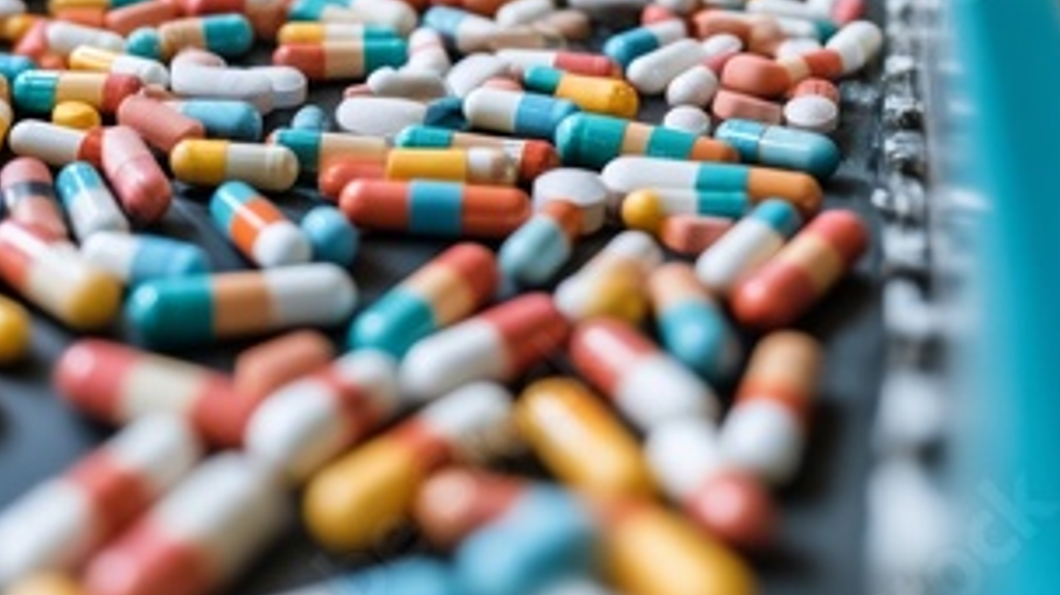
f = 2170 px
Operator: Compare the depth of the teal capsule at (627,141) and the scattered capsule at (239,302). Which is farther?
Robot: The teal capsule
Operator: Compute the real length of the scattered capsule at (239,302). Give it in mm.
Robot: Around 19 mm
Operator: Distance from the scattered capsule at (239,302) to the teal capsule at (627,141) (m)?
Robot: Around 0.055 m
